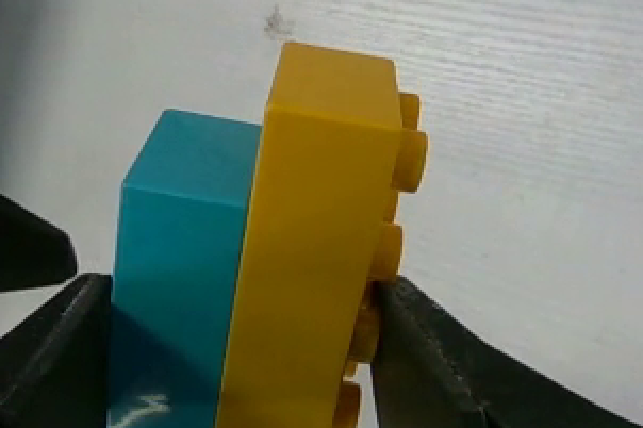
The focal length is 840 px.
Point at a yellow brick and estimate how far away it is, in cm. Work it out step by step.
Pixel: (343, 145)
Endpoints: (244, 244), (397, 272)
Span in the image = √((397 - 244)² + (272 - 244)²) = 156 px
True span ≈ 2.4 cm
Depth = focal length · true span / span in the image = 840 · 2.4 / 156 = 12.9 cm
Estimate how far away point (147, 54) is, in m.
0.410
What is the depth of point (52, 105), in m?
0.440
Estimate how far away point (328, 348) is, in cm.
13.1
